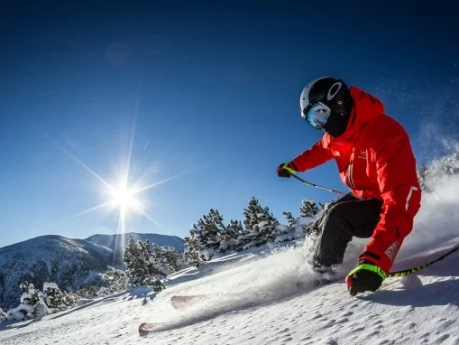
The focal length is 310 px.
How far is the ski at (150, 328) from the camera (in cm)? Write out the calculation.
Opposite edges: (138, 331), (159, 324)
True span ≈ 30.1 cm
Apparent span = √((159 - 138)² + (331 - 324)²) = 22 px
Depth = focal length × true span / apparent span = 310 × 30.1 / 22 = 424.1 cm
